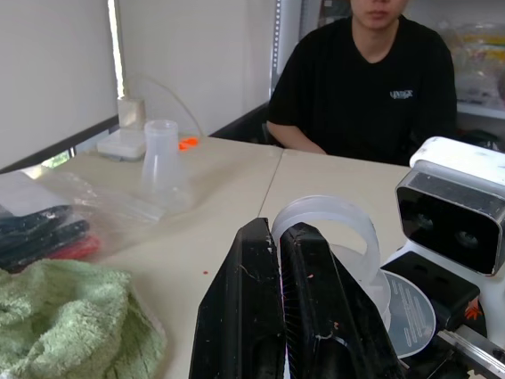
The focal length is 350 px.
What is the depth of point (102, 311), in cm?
29.2
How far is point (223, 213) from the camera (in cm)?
53.7
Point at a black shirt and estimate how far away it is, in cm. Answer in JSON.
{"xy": [365, 73], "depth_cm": 96.1}
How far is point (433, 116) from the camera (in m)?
0.959
